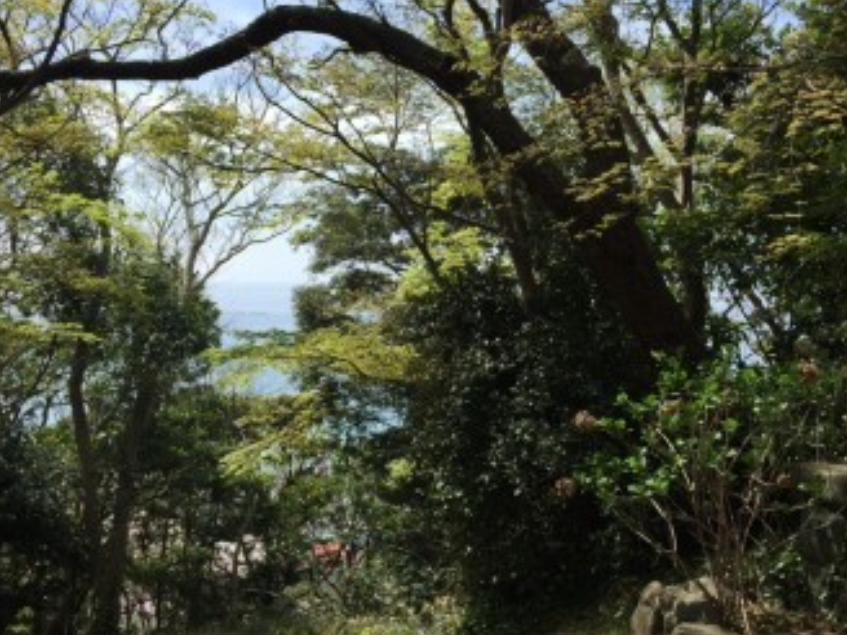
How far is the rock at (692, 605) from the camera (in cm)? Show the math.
Edge pixels: (664, 606), (721, 606)
Physical size ≈ 22.4 cm
Apparent size = 721 - 664 = 57 px
Focal length ≈ 990 px
Depth = focal length · physical size / apparent size = 990 · 22.4 / 57 = 389.1 cm
